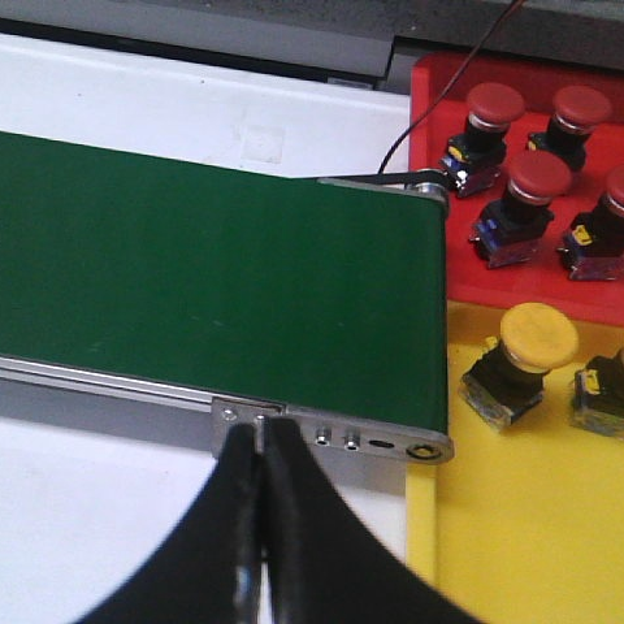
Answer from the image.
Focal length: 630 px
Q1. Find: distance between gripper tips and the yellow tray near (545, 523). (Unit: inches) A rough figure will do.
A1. 11 inches

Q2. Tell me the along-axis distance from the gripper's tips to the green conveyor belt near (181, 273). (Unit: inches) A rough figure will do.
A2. 9 inches

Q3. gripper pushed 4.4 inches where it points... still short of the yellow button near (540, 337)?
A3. Yes

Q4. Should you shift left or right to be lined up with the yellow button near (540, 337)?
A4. Right

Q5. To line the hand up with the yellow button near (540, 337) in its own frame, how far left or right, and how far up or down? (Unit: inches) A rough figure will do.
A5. Right 5 inches, then down 2 inches

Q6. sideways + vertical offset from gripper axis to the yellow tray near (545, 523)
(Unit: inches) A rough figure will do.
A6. Right 6 inches, then down 6 inches

